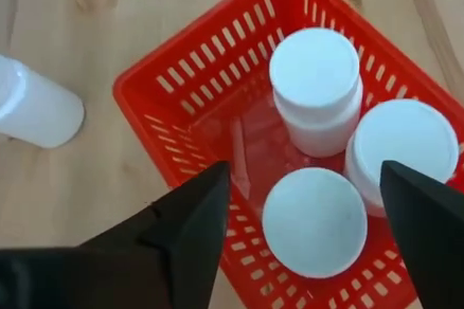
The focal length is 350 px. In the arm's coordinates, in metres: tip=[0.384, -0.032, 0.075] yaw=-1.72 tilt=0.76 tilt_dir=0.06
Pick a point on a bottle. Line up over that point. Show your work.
Bottle: at (3, 97)
Spot straight below the gripper: (317, 186)
Gap right in the picture ≈ -0.160 m
Gap up in the picture ≈ 0.052 m
Picture right, in the arm's axes = (cos(yaw), sin(yaw)) = (cos(-1.72), sin(-1.72)) = (-0.149, -0.989)
Picture up, in the arm's axes = (-sin(yaw), cos(yaw)) = (0.989, -0.149)
Move = gap right × picture right + gap up × picture up = -0.160 × (-0.149, -0.989) + 0.052 × (0.989, -0.149) = (0.075, 0.150) m
Goal = tip + move = (0.384, -0.032) + (0.075, 0.150) = (0.459, 0.118) m
Length of the move = √(0.075² + 0.150²) = 0.168 m
Lined up before moving (within 0.02 m)? 0.168 ≥ 0.02, so no
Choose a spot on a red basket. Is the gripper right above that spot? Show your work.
Red basket: at (196, 84)
Spot straight below the gripper: (317, 186)
Gap right in the picture ≈ -0.070 m
Gap up in the picture ≈ 0.066 m
Picture right, in the arm's axes = (cos(yaw), sin(yaw)) = (cos(-1.72), sin(-1.72)) = (-0.149, -0.989)
Picture up, in the arm's axes = (-sin(yaw), cos(yaw)) = (0.989, -0.149)
Move = gap right × picture right + gap up × picture up = -0.070 × (-0.149, -0.989) + 0.066 × (0.989, -0.149) = (0.076, 0.059) m
Goal = tip + move = (0.384, -0.032) + (0.076, 0.059) = (0.460, 0.027) m
Length of the move = √(0.076² + 0.059²) = 0.096 m
Lined up (within 0.02 m)? 0.096 ≥ 0.02, so no
